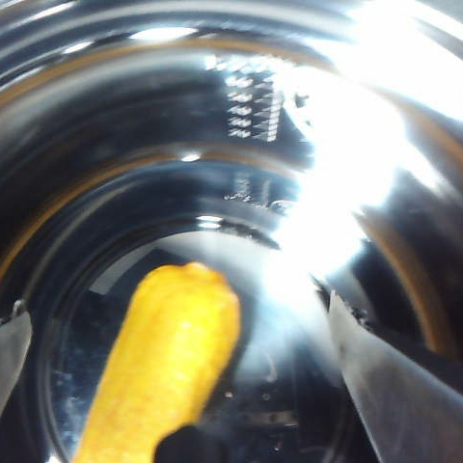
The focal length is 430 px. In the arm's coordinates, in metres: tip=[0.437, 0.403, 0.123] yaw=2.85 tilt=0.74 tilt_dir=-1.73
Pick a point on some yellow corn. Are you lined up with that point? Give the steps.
Yellow corn: at (167, 358)
Spot straight below the gripper: (186, 319)
Offset right in the picture ≈ -0.006 m
Offset up in the picture ≈ -0.012 m
Picture right, in the arm's axes = (cos(yaw), sin(yaw)) = (cos(2.85), sin(2.85)) = (-0.958, 0.287)
Picture up, in the arm's axes = (-sin(yaw), cos(yaw)) = (-0.287, -0.958)
Move = offset right * picture right + offset up * picture up = -0.006 * (-0.958, 0.287) + (-0.012) * (-0.287, -0.958) = (0.009, 0.010) m
Target = tip + move = (0.437, 0.403) + (0.009, 0.010) = (0.446, 0.413) m
Length of the move = sqrt(0.009^2 + 0.010^2) = 0.013 m
Lined up (within 0.02 m)? 0.013 < 0.02, so yes
